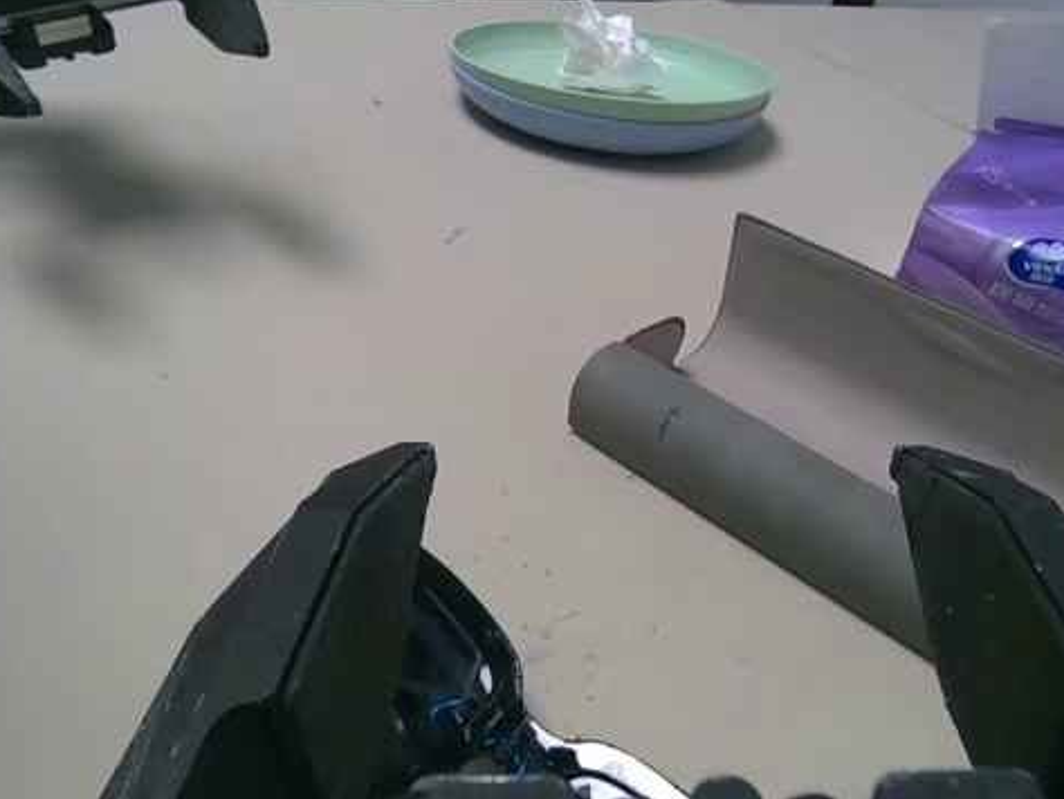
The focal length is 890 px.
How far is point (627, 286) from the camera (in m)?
0.364
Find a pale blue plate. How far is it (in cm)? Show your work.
Position in the image: (584, 131)
Opposite edges: (470, 100), (735, 137)
Apparent span = √((735 - 470)² + (137 - 100)²) = 268 px
Actual span ≈ 14.4 cm
Depth = focal length × actual span / apparent span = 890 × 14.4 / 268 = 47.8 cm
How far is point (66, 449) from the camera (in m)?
0.240
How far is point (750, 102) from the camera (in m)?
0.469
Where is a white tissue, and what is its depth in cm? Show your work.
Position in the image: (609, 59)
Opposite edges: (566, 44), (645, 44)
Apparent span = 645 - 566 = 79 px
Actual span ≈ 4.5 cm
Depth = focal length × actual span / apparent span = 890 × 4.5 / 79 = 50.7 cm
